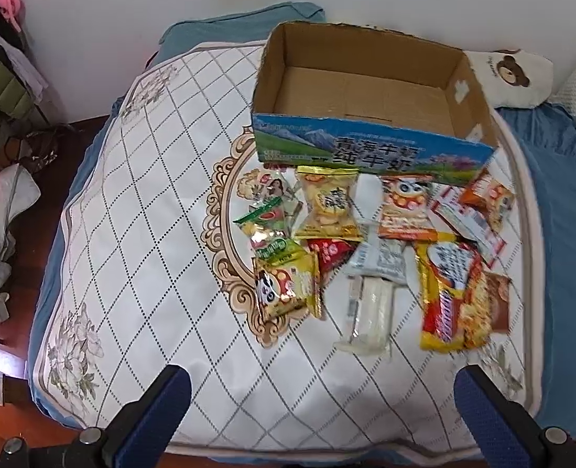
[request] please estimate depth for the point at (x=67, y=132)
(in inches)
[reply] 67.3 in
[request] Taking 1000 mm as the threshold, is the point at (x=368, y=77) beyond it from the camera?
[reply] No
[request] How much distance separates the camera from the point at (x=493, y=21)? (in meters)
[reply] 0.961 m
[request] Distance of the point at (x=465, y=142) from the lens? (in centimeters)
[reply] 37.0 cm
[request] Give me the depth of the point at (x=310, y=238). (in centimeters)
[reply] 42.9 cm
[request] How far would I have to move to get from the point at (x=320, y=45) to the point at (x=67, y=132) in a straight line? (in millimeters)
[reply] 1969 mm
